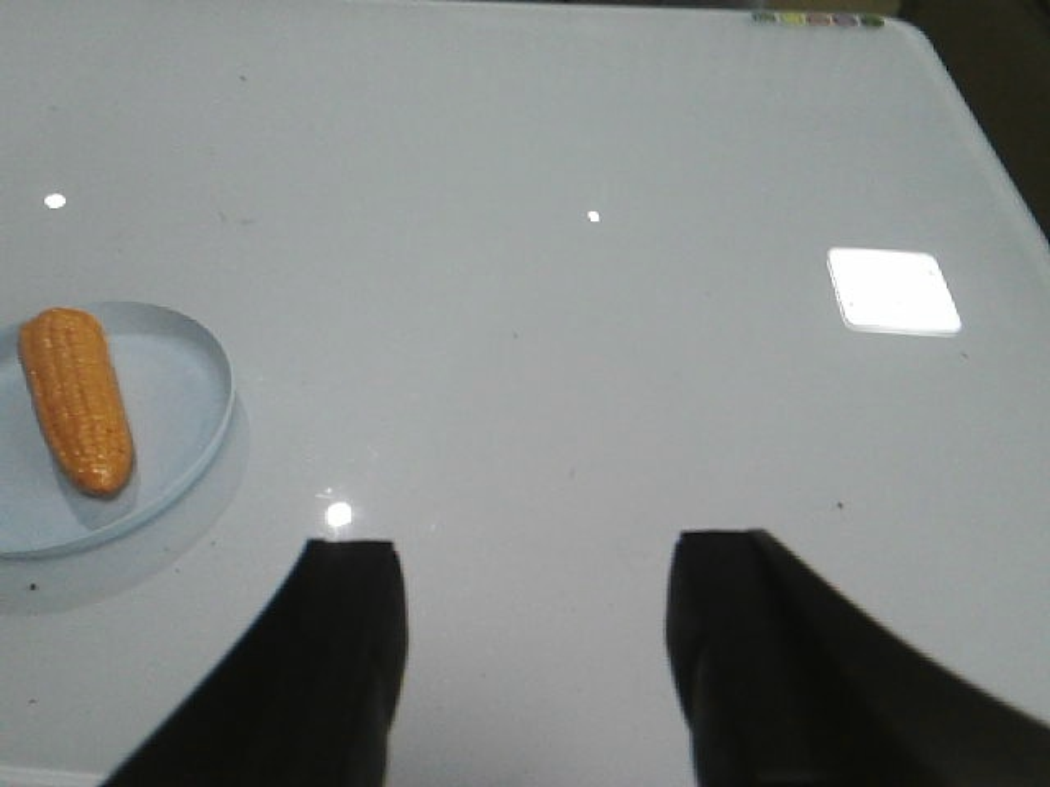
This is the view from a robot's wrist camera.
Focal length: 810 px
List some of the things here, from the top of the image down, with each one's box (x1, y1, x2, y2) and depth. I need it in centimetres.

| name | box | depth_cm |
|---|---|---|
| light blue plate | [0, 302, 235, 557] | 51.3 |
| orange corn cob | [20, 308, 133, 497] | 45.9 |

